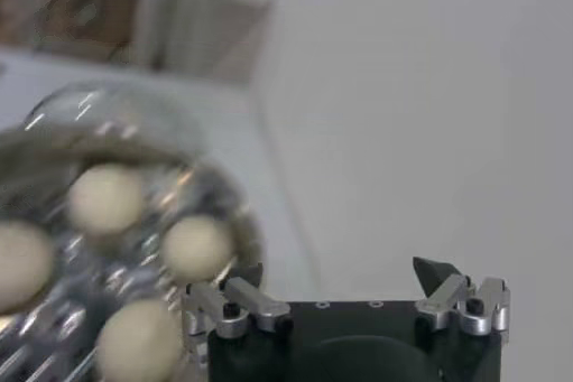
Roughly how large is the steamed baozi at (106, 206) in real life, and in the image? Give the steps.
Actual span ≈ 8.0 cm
Opposite edges: (106, 164), (106, 234)
Span in the image = 234 - 164 = 70 px
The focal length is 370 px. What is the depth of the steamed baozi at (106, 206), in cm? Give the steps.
Depth = focal length × actual span / span in the image = 370 × 8.0 / 70 = 42.3 cm
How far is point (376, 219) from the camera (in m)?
0.552
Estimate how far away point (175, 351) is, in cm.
33.6
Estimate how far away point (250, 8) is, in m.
0.949
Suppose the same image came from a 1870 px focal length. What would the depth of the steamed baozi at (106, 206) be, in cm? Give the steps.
Depth = focal length × actual span / span in the image = 1870 × 8.0 / 70 = 213.7 cm
